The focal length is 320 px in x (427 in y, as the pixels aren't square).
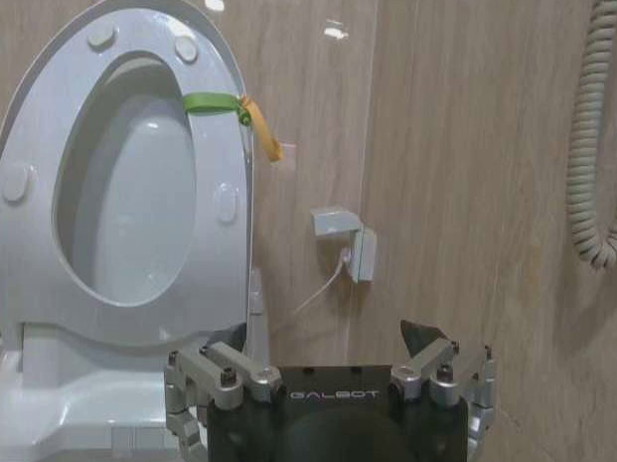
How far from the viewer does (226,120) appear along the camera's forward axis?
0.483 m

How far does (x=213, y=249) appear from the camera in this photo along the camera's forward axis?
0.434 m

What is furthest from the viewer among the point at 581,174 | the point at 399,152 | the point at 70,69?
the point at 399,152

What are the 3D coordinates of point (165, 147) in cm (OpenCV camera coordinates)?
(-23.8, -10.4, 54.0)

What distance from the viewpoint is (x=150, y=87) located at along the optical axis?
52.6 cm

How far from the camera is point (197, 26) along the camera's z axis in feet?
1.806

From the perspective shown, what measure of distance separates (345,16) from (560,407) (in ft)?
2.483

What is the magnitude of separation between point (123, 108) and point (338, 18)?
53.1 centimetres

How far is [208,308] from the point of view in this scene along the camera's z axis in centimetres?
43.0

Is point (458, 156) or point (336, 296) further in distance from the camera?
point (336, 296)

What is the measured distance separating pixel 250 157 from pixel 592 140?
38.2 centimetres

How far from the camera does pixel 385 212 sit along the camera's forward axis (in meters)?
0.697

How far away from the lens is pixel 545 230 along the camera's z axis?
302mm

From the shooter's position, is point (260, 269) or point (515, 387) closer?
point (515, 387)

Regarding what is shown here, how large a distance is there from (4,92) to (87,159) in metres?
0.398

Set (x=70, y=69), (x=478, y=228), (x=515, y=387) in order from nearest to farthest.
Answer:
(x=515, y=387)
(x=478, y=228)
(x=70, y=69)

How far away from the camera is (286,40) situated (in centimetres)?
79.6

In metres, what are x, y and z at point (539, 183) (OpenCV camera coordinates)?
(0.229, -0.036, 0.315)

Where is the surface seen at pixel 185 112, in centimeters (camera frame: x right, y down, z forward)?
(-18.6, -13.4, 48.9)

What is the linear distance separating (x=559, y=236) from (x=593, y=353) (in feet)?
0.258

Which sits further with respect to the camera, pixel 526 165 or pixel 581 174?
pixel 526 165

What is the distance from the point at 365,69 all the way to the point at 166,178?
525 mm

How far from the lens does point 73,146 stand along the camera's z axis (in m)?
0.493
